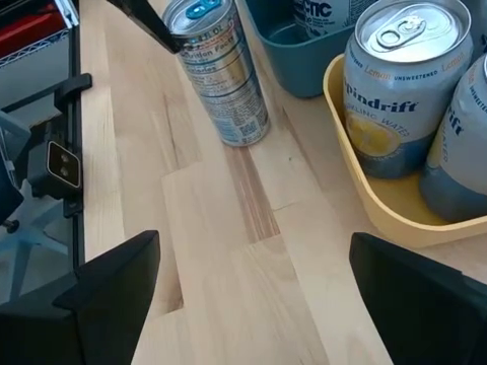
Seen from the wrist camera, the can sits off the gripper axis vertically, at 1.9 inches up.
To bring the tool in line with the can, nudge it left.
Along the tool axis, the can sits beyond the tool tip by 6.4 inches.
